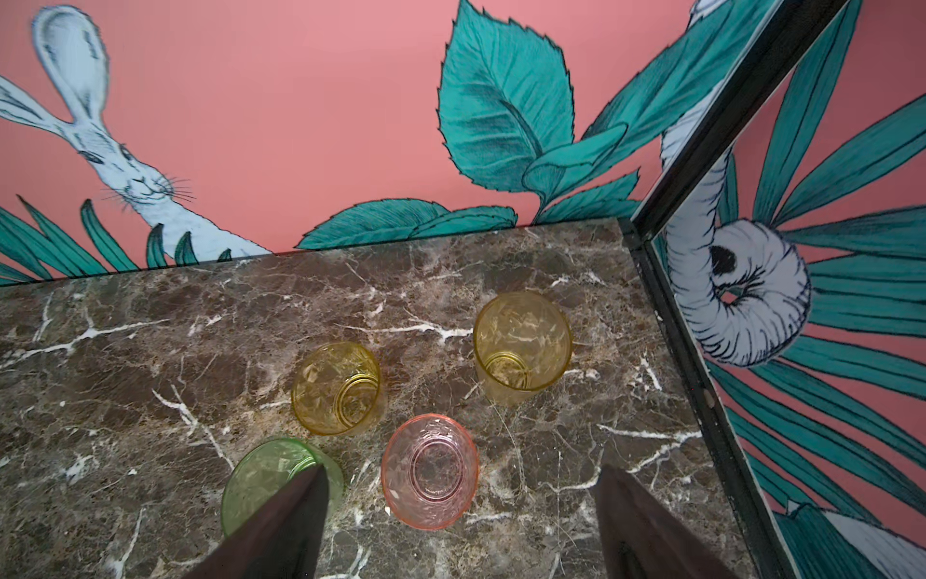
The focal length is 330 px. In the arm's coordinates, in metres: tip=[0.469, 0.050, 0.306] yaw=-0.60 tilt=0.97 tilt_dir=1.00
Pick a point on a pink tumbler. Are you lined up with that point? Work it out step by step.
Pink tumbler: pixel (429, 471)
Spot straight below the gripper: (467, 489)
Gap right in the image ≈ -0.042 m
Gap up in the image ≈ 0.016 m
Image right, in the arm's axes = (cos(yaw), sin(yaw)) = (cos(-0.60), sin(-0.60)) = (0.825, -0.565)
Image up, in the arm's axes = (-sin(yaw), cos(yaw)) = (0.565, 0.825)
Move = gap right * image right + gap up * image up = -0.042 * (0.825, -0.565) + 0.016 * (0.565, 0.825) = (-0.026, 0.037) m
Goal = tip + move = (0.469, 0.050) + (-0.026, 0.037) = (0.443, 0.087) m
Distance to move = sqrt((-0.026)^2 + 0.037^2) = 0.045 m
Lined up (within 0.02 m)? 0.045 >= 0.02, so no
